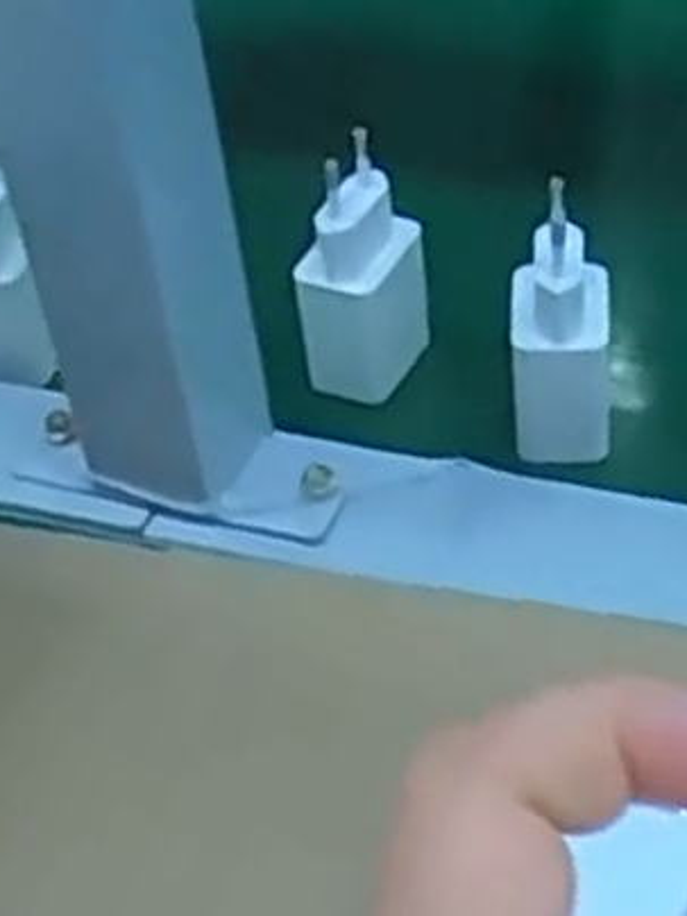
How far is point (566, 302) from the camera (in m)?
0.469
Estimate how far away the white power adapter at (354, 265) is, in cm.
51.3
